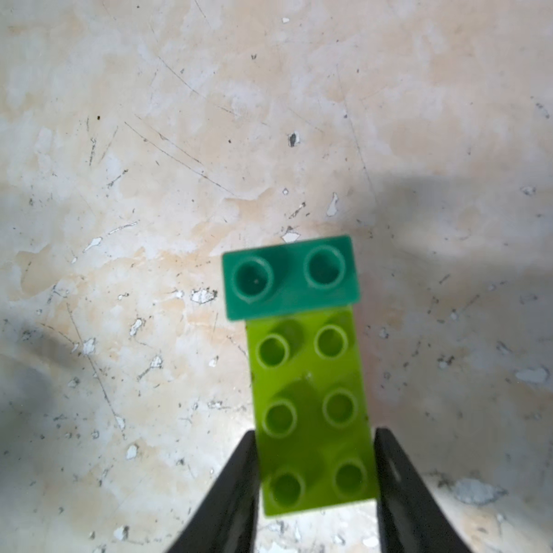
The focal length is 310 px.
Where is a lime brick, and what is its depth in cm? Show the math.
Position in the image: (311, 407)
Endpoints: (255, 418), (365, 403)
Size in the image = √((365 - 255)² + (418 - 403)²) = 111 px
Real size ≈ 3.0 cm
Depth = focal length · real size / size in the image = 310 · 3.0 / 111 = 8.4 cm
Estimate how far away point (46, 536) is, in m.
0.165
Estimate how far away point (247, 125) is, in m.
0.158
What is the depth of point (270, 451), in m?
0.083
